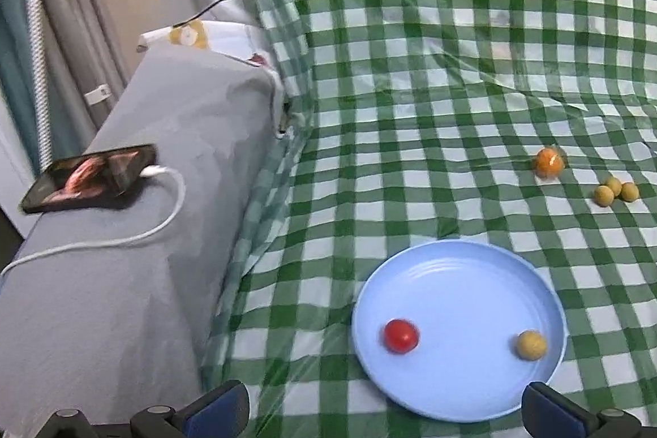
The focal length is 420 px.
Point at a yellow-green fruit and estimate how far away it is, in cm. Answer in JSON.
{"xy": [529, 343], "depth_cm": 35.3}
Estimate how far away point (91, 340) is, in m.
0.239
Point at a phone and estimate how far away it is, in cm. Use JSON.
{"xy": [93, 180], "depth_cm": 30.2}
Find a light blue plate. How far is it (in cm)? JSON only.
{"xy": [470, 297], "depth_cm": 40.7}
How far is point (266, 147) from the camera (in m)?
0.520
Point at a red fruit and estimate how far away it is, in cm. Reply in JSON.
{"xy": [400, 335], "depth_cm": 36.4}
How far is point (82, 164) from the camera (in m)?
0.321
